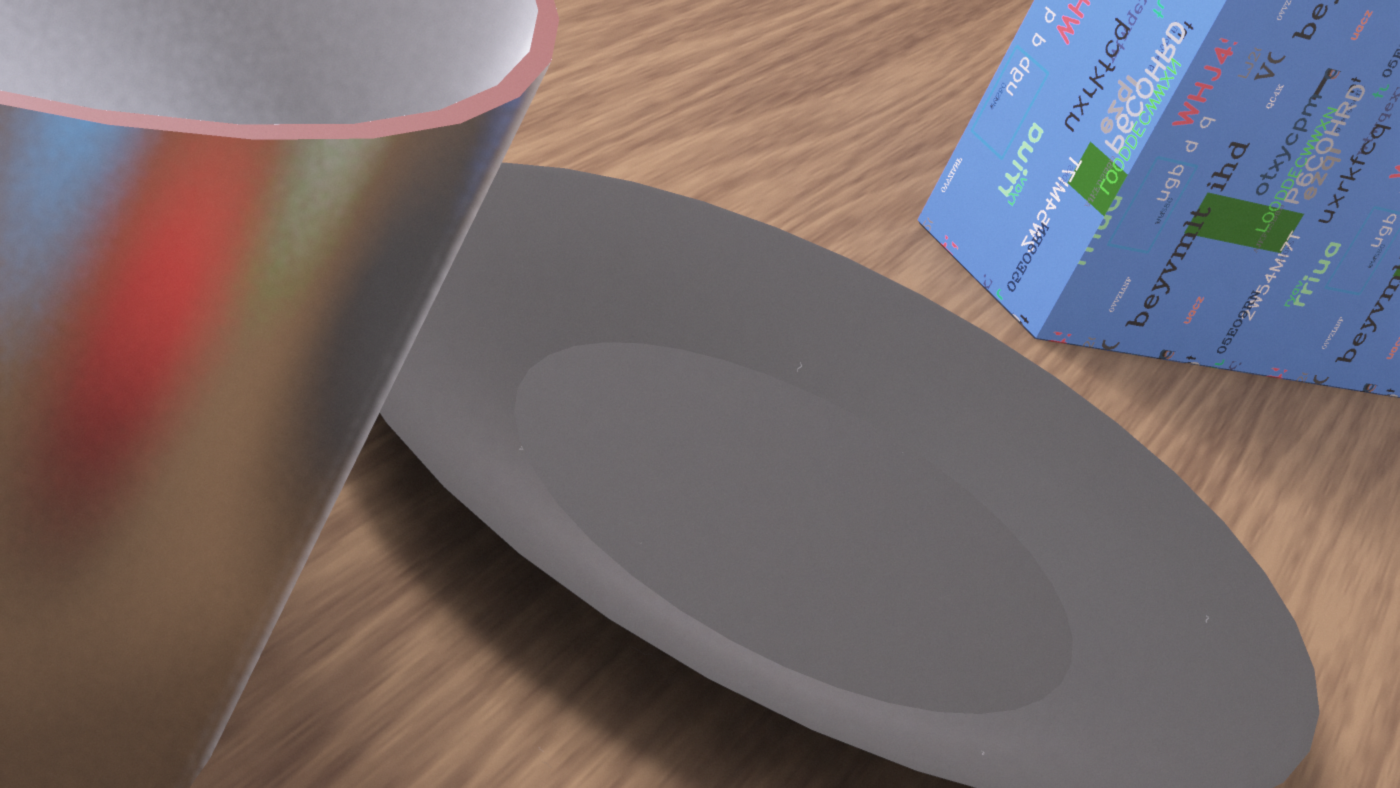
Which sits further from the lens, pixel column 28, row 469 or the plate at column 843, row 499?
the plate at column 843, row 499
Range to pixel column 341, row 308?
0.307 m
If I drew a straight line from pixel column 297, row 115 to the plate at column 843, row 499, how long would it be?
0.167 m
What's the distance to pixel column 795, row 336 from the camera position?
0.586 m
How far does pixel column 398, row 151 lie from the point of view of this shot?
0.295 m
